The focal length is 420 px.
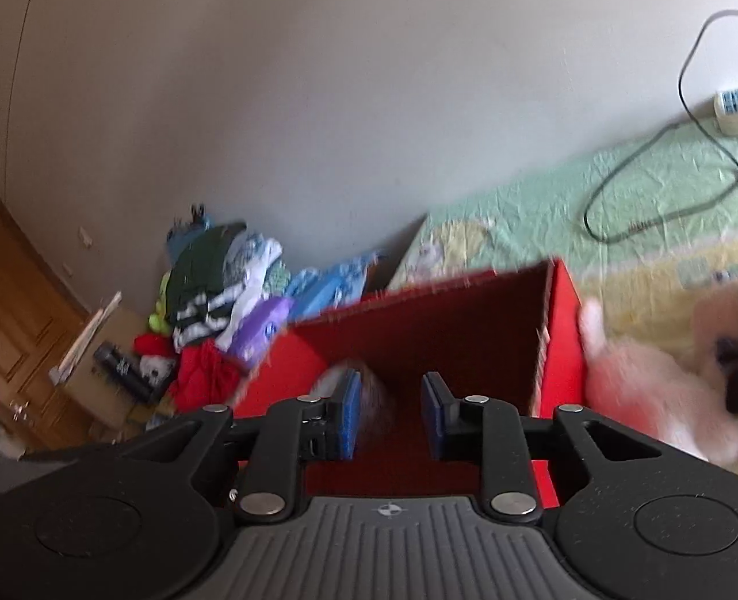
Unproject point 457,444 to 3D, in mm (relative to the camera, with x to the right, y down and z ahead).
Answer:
(20, 33, 93)

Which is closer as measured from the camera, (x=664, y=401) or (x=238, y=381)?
(x=664, y=401)

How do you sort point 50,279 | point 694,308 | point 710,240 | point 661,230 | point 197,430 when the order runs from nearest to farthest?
point 197,430 → point 694,308 → point 710,240 → point 661,230 → point 50,279

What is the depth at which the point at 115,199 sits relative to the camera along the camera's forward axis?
120.3cm

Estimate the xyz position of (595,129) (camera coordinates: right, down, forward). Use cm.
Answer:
(34.2, -25.6, 54.8)

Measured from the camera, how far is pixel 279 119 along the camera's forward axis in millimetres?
770

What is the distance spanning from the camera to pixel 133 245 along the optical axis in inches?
52.71

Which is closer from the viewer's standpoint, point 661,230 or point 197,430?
point 197,430

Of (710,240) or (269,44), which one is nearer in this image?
(710,240)

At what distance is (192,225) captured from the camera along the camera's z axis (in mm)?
1042

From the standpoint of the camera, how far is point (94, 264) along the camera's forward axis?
1605 mm

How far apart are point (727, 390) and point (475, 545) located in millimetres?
220

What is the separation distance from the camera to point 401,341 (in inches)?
15.37

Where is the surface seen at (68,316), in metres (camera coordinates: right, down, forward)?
(-1.697, 0.120, 1.997)

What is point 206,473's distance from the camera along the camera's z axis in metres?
0.071

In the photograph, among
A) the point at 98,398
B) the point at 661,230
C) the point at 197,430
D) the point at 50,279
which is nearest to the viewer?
the point at 197,430

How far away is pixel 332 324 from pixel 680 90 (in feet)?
1.899

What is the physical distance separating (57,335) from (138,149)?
156.6 cm

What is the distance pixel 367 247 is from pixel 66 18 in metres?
1.060

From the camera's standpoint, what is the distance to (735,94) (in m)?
0.387

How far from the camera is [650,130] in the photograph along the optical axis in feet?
1.663

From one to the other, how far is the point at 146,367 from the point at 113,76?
0.756 m

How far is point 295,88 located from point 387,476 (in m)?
0.656
